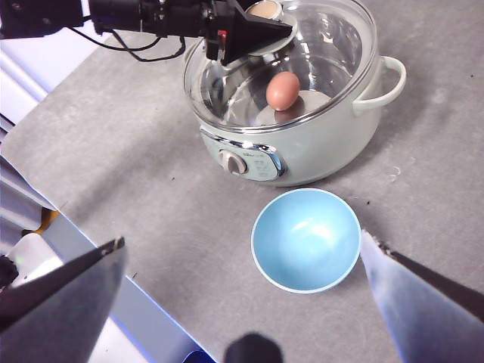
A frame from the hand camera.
fingertip move to the brown egg at x=281, y=90: right 1.8 inches, up 0.8 inches, forward 13.8 inches
range to the steamer at x=318, y=151 from gripper tips: 10.9 inches
